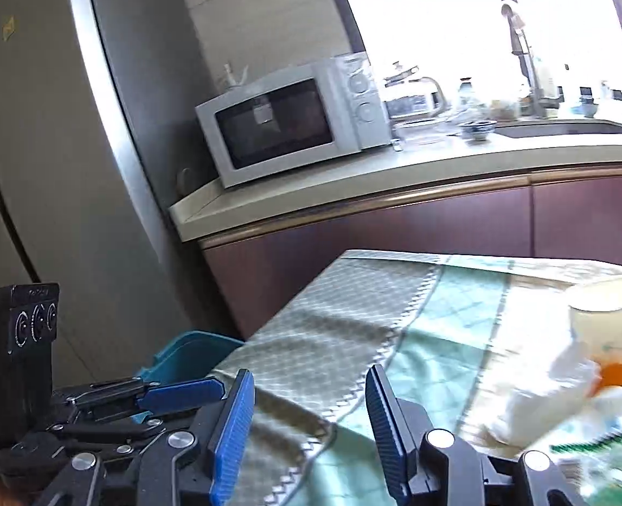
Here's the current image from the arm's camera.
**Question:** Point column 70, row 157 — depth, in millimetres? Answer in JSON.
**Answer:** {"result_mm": 556}

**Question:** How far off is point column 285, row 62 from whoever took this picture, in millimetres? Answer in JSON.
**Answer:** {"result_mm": 1023}

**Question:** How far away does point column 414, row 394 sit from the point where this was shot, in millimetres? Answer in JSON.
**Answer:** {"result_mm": 236}

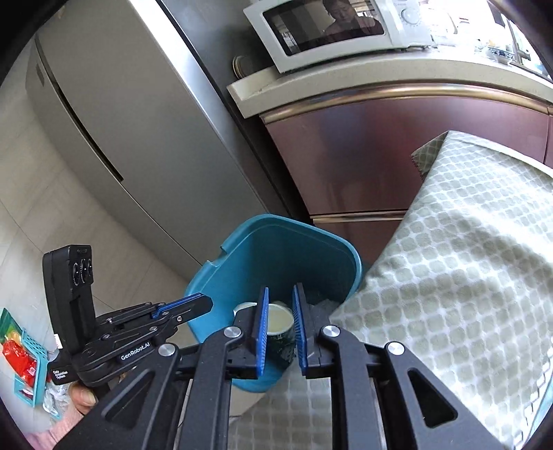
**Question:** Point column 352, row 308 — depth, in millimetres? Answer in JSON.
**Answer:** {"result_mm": 118}

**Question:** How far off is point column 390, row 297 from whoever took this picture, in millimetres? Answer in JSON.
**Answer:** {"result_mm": 110}

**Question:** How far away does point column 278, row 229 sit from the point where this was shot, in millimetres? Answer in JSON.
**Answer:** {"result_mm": 292}

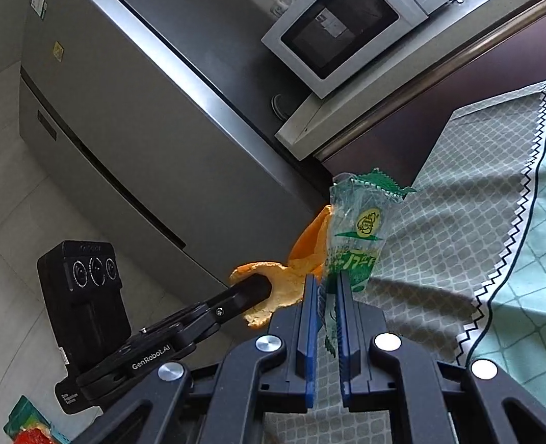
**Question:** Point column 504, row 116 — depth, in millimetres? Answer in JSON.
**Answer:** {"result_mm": 259}

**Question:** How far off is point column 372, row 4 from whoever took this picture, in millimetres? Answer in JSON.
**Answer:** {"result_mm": 564}

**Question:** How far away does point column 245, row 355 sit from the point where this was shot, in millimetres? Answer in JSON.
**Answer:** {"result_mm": 77}

